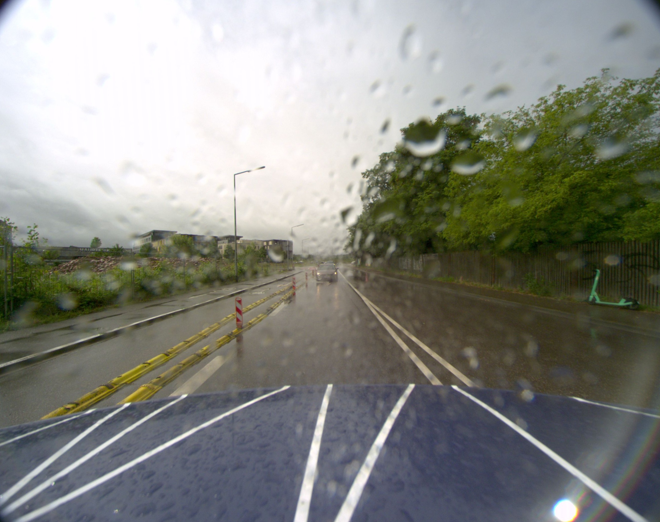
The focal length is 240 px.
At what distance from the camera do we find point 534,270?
34.4 ft

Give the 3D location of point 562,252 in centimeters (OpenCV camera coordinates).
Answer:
(903, -32, 937)

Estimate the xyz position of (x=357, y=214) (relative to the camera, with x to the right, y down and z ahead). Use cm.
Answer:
(702, -1151, 6038)

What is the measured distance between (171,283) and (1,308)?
615cm

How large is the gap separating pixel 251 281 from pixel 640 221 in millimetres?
21289

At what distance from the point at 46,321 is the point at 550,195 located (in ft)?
50.4

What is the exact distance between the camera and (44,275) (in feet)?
23.6

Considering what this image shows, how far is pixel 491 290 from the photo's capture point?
12484 mm

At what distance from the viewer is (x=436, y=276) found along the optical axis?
18743 millimetres

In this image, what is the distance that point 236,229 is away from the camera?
61.2 feet

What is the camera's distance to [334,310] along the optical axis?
8.32m

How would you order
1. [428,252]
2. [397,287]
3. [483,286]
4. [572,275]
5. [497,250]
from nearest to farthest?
[572,275]
[497,250]
[483,286]
[428,252]
[397,287]

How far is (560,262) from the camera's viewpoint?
942cm

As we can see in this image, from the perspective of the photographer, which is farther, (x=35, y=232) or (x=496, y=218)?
(x=496, y=218)

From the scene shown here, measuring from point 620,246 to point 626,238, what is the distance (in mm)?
781

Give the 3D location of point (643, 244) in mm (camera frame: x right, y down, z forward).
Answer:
(8734, -448, 6729)

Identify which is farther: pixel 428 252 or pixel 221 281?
pixel 428 252

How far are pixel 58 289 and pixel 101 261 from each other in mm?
21009

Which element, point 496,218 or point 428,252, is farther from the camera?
point 428,252

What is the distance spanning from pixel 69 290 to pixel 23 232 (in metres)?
2.24

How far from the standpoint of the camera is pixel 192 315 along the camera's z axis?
815 centimetres

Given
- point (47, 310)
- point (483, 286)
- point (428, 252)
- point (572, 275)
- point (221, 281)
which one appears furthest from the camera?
point (428, 252)

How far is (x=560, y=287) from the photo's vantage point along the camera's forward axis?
938 centimetres
